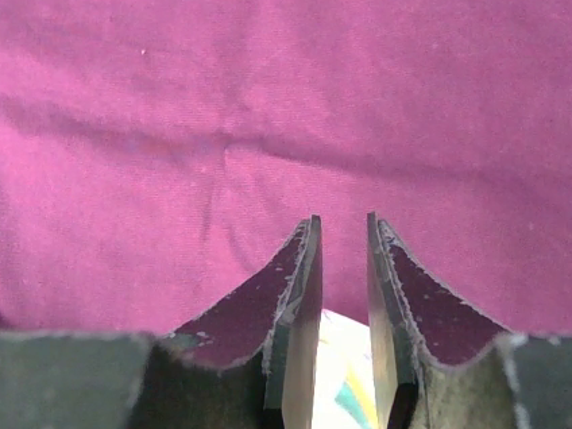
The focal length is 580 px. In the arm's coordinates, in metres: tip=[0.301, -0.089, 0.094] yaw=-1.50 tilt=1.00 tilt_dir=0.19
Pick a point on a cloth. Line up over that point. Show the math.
Cloth: pixel (347, 2)
Spot straight below the gripper: (385, 228)
Error right in the image ≈ -0.015 m
Error up in the image ≈ 0.094 m
Image right, in the arm's axes = (cos(yaw), sin(yaw)) = (cos(-1.50), sin(-1.50)) = (0.071, -0.997)
Image up, in the arm's axes = (-sin(yaw), cos(yaw)) = (0.997, 0.071)
Move = error right × image right + error up × image up = -0.015 × (0.071, -0.997) + 0.094 × (0.997, 0.071) = (0.093, 0.022) m
Goal = tip + move = (0.301, -0.089) + (0.093, 0.022) = (0.394, -0.067) m
Length of the move = √(0.093² + 0.022²) = 0.096 m
Lined up to begin with (within 0.02 m)? 0.096 ≥ 0.02, so no
